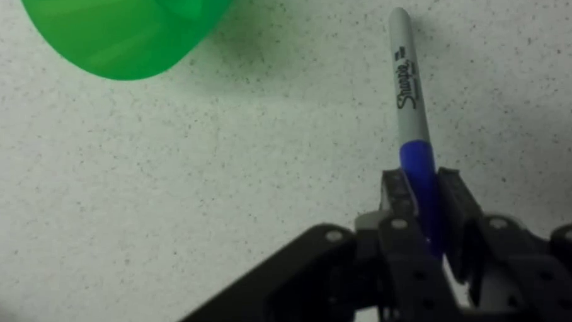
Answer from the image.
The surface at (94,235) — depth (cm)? approximately 34.7 centimeters
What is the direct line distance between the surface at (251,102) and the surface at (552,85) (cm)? approximately 16.9 centimeters
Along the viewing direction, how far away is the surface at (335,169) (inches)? approximately 11.1 inches
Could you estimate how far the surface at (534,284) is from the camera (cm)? approximately 9.1 centimeters
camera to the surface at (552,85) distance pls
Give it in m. approximately 0.234 meters
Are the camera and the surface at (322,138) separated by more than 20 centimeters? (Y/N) Y
